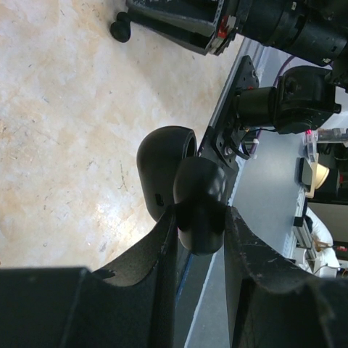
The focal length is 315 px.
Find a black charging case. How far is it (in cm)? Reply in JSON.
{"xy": [164, 163], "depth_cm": 13.6}
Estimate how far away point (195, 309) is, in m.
0.428
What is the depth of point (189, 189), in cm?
12.5
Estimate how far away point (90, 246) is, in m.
0.276
